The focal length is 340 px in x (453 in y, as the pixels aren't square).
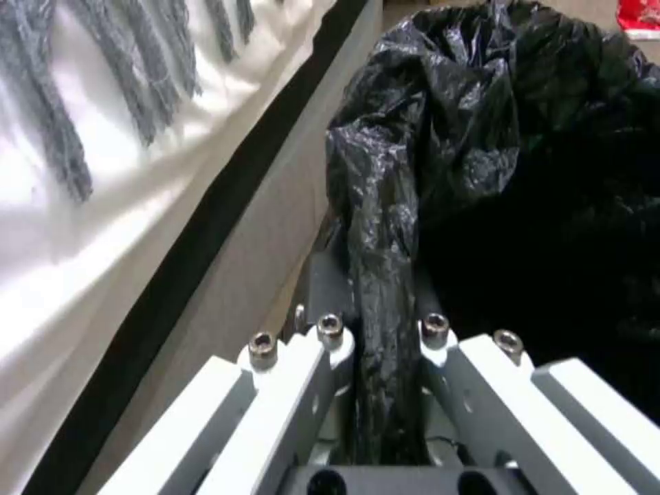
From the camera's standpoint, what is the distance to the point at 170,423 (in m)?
0.07

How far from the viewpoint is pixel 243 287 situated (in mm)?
511

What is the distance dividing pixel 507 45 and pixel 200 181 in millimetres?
306

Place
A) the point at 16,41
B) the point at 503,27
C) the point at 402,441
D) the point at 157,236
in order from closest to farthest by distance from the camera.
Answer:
the point at 402,441
the point at 503,27
the point at 16,41
the point at 157,236

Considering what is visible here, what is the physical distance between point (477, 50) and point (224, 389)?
0.13 metres

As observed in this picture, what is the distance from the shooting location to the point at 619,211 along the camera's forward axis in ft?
0.54

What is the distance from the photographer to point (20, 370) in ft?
0.65

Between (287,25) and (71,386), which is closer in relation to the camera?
(71,386)

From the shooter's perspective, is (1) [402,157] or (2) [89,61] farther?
(2) [89,61]

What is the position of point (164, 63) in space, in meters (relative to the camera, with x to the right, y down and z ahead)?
(-0.137, -0.115, 0.276)

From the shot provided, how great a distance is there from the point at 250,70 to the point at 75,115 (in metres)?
0.21

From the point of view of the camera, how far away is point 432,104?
0.12 metres

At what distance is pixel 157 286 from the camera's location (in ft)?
1.13

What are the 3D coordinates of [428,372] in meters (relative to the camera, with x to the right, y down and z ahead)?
(0.027, 0.026, 0.092)

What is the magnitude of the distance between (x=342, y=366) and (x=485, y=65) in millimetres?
101

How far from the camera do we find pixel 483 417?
7.6 centimetres

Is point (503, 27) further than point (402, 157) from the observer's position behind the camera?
Yes

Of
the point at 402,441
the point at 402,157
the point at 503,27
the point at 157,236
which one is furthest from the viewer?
the point at 157,236

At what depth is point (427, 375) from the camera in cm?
9.3

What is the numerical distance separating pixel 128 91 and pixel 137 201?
0.06 m

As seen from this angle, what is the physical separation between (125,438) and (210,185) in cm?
22.4

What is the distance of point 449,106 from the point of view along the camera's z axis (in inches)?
4.76

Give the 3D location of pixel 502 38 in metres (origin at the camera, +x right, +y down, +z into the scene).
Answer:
(0.069, -0.063, 0.132)
